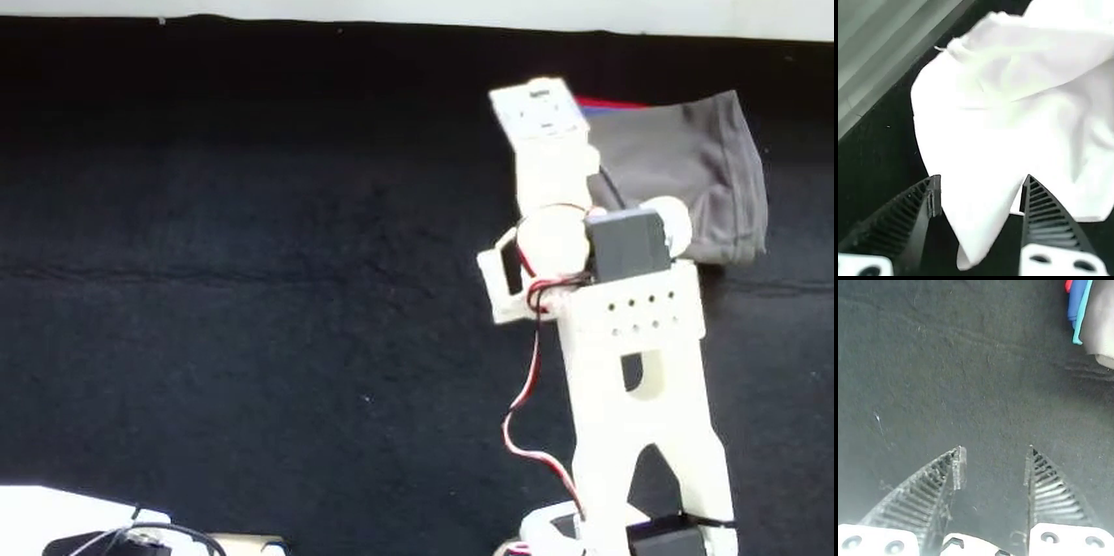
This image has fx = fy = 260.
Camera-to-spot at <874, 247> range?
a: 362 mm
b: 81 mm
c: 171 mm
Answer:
b
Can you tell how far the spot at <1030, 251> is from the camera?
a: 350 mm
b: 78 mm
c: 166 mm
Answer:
b
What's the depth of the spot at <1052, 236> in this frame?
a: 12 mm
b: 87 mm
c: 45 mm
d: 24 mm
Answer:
b
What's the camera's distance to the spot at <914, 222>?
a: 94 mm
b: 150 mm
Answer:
a
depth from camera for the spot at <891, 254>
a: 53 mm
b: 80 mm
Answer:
b
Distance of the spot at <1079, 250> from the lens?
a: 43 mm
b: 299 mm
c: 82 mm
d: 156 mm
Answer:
c
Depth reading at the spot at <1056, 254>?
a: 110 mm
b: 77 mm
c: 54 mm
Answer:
b
